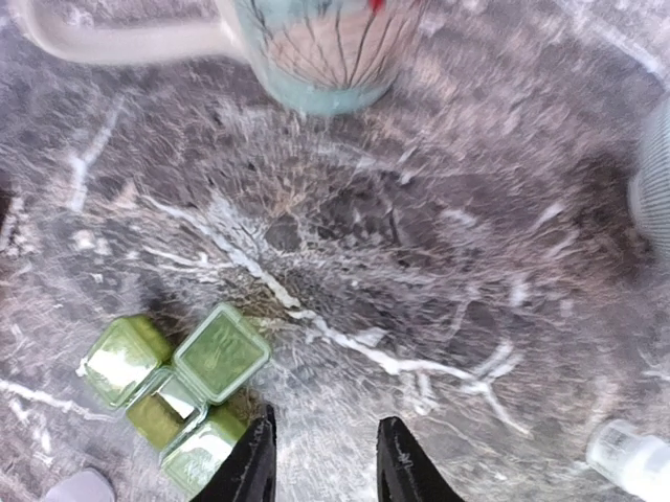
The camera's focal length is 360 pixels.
Starting at the teal mug located at <327, 56> in the picture, which direction, left or right, leads horizontally to the white bottle located at <87, 486>?
Answer:
Left.
To push the white bottle located at <87, 486> toward the teal mug located at <327, 56>, should I put my hand on the right or left side of the white bottle located at <87, 486>, as seen from the camera?
Answer:
Left.
Using screen coordinates where y increases downward, is the dy needed to move a cursor from the teal mug located at <327, 56> to the white bottle located at <87, 486> negative or positive?
Answer:
Positive.
